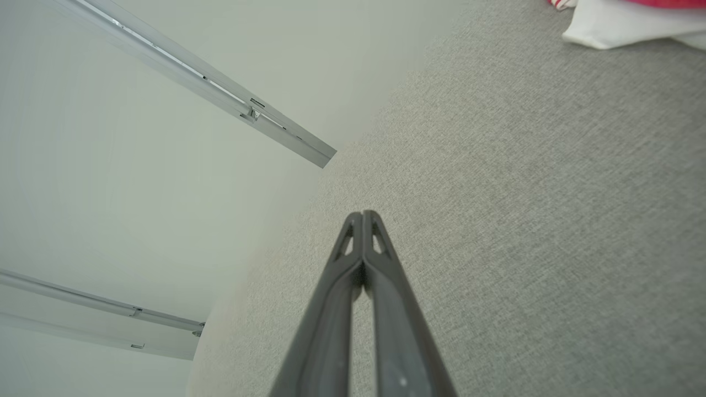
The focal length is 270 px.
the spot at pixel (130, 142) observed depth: 62.0 centimeters
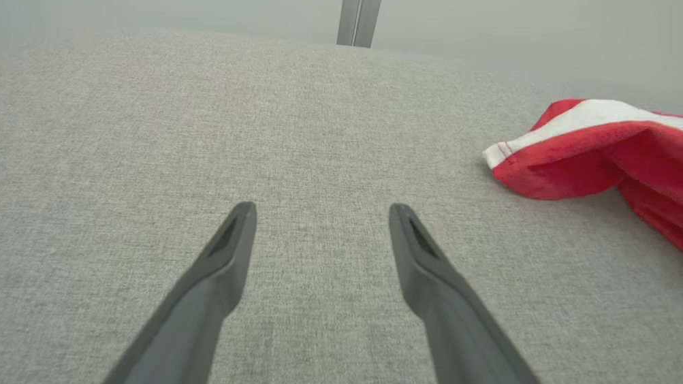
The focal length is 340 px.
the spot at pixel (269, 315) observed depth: 14.4 centimeters
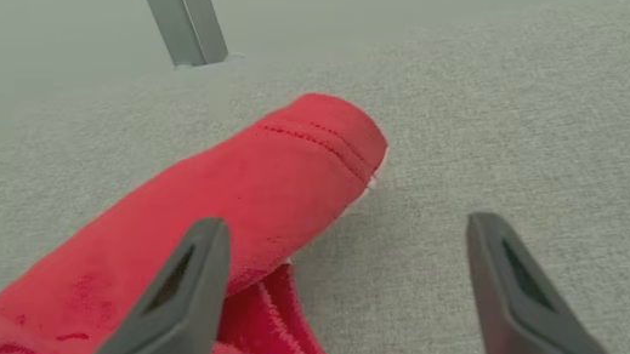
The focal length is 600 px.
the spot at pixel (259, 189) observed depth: 17.8 centimeters
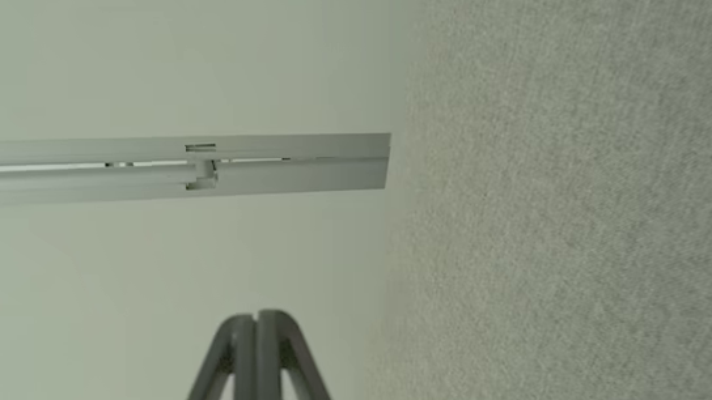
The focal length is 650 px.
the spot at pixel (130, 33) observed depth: 57.5 centimeters
